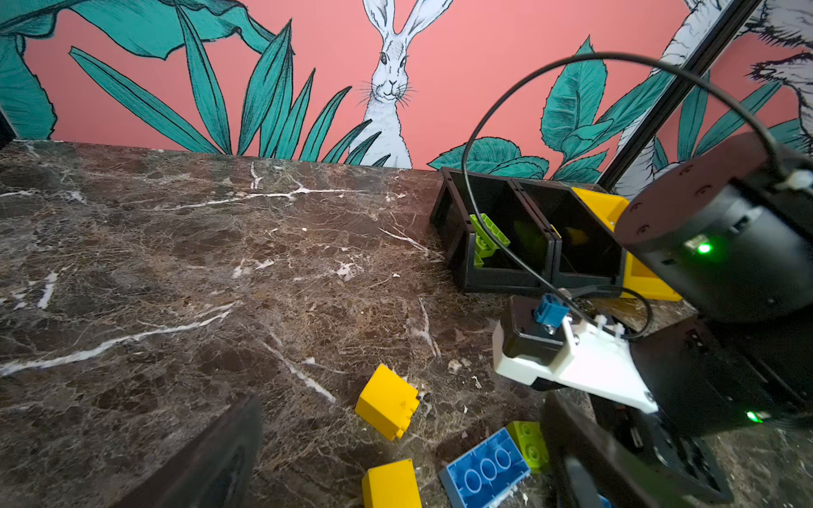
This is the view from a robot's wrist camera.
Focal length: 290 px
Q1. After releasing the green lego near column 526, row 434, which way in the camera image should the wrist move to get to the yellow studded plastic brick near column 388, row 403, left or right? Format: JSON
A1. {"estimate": "left"}

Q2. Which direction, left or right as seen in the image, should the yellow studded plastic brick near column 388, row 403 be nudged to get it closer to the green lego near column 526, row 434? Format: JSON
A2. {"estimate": "right"}

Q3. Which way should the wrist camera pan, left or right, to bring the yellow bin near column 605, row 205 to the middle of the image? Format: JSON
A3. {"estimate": "right"}

